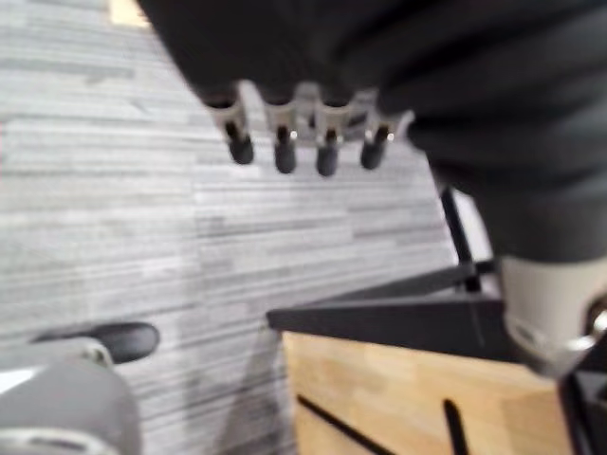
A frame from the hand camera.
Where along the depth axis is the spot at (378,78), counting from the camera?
about 5.9 centimeters
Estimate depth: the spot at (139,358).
about 49.0 centimeters
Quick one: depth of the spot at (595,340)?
about 6.3 centimeters
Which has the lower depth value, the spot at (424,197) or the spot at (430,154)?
the spot at (430,154)
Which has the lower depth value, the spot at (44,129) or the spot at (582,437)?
the spot at (582,437)
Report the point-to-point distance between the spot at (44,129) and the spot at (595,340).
about 77.8 centimeters
